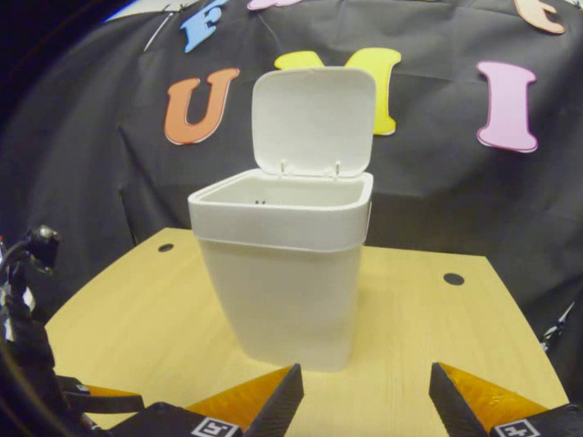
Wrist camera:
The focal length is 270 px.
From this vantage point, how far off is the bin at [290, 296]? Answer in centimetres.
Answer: 28.1
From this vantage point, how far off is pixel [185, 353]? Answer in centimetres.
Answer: 38.2
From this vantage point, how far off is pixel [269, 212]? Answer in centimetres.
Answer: 24.1
